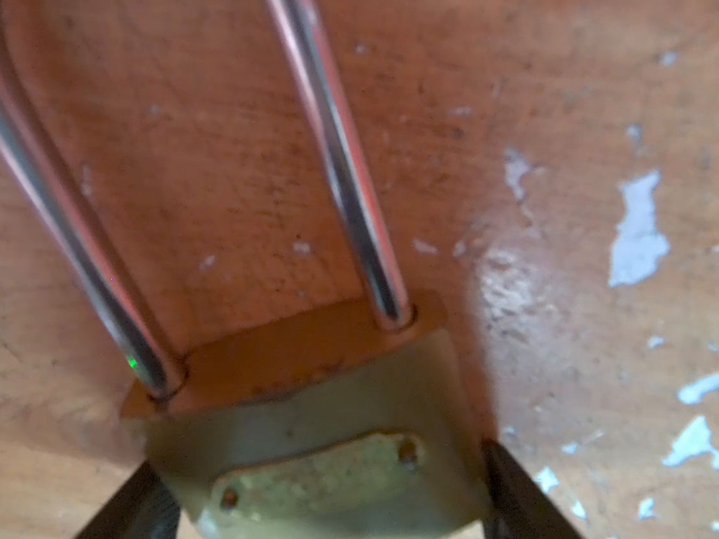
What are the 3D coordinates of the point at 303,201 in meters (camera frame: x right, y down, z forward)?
(-0.009, -0.011, 0.070)

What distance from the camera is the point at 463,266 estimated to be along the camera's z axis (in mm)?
78

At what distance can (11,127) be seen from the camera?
5.5cm

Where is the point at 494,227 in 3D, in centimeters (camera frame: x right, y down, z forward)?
(2.2, -0.7, 7.5)

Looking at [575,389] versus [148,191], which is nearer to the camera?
[148,191]

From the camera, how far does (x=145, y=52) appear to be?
5.7cm

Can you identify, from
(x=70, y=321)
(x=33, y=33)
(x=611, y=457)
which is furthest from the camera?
(x=611, y=457)

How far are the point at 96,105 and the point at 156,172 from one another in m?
0.012

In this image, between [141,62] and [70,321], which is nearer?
[141,62]

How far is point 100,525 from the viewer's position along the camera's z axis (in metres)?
0.072

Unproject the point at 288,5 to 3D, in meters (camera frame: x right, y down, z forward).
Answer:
(-0.009, -0.032, 0.052)

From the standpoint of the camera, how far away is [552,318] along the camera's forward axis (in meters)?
0.085

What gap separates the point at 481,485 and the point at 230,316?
0.179 feet

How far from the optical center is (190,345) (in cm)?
8.3

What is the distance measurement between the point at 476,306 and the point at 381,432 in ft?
0.089

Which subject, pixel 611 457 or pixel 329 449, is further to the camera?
pixel 611 457

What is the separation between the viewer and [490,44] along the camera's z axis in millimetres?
60

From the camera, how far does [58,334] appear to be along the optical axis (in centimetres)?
7.9

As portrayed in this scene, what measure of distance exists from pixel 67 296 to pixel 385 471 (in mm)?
63

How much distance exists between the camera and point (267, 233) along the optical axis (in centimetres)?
7.2

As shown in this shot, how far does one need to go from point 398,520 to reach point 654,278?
0.198 feet

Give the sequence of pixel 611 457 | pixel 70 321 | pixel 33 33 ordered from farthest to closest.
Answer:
pixel 611 457 > pixel 70 321 > pixel 33 33

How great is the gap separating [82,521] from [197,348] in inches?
2.43
